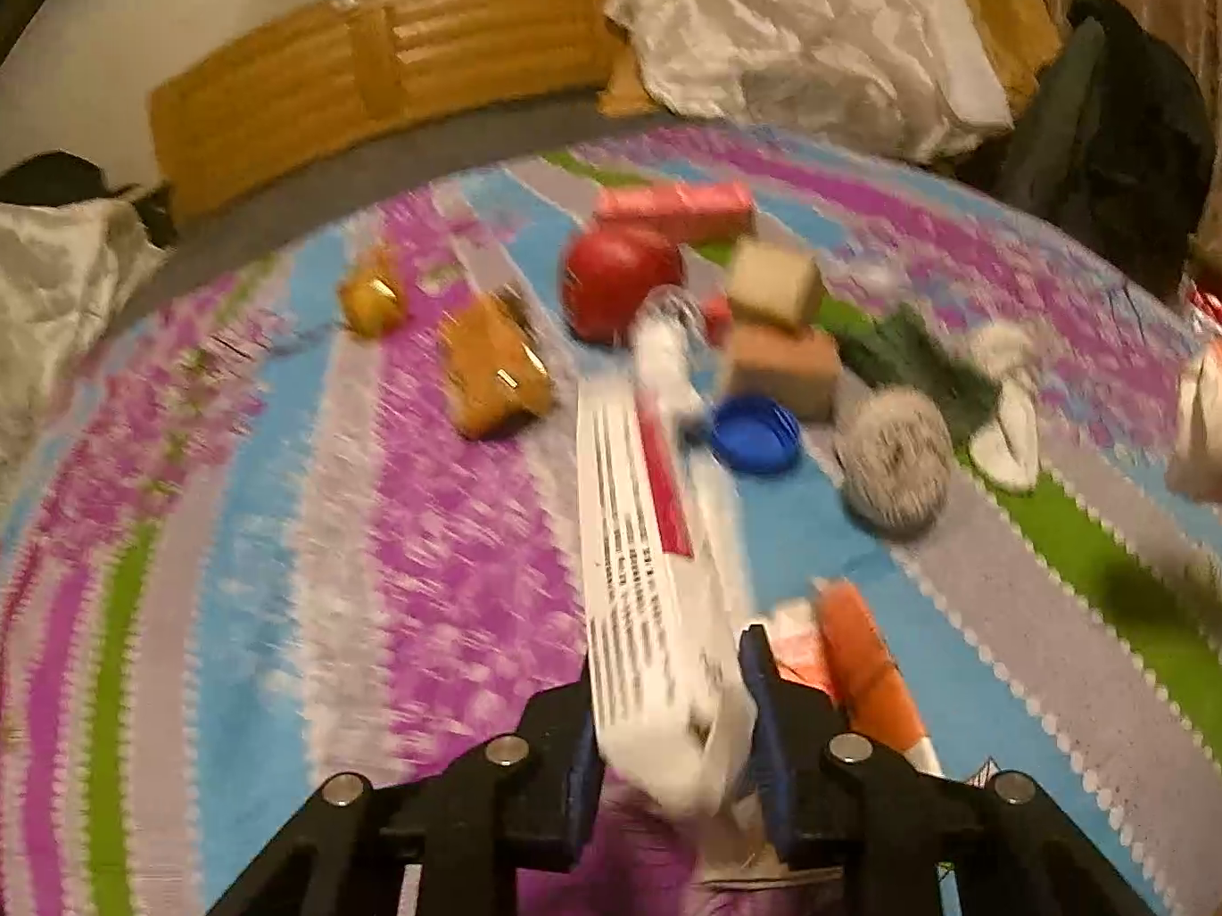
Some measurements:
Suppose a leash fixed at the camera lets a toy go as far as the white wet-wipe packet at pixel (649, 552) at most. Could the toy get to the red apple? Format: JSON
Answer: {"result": "no"}
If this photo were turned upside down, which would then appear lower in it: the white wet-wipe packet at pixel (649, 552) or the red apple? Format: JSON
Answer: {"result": "the red apple"}
